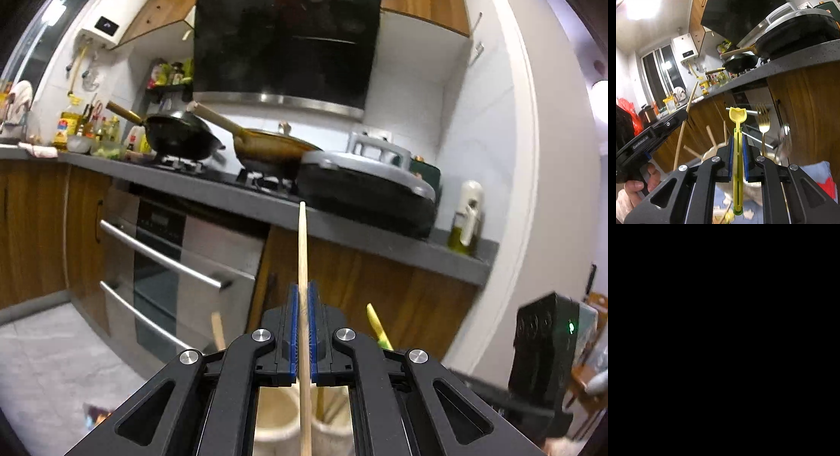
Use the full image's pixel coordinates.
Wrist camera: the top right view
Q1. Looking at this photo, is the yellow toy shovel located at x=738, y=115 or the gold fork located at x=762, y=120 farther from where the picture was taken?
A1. The gold fork is further away.

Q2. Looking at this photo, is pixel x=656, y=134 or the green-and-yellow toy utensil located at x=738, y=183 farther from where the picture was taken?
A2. Pixel x=656, y=134 is further away.

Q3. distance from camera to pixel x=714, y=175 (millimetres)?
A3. 68 millimetres or so.

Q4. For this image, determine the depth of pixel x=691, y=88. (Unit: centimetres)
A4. Around 175.9 centimetres.

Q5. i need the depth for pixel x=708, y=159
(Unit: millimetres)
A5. It's roughly 78 millimetres from the lens.

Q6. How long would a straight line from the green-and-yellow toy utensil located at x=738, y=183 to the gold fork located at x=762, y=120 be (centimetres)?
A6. My estimate is 14.8 centimetres.

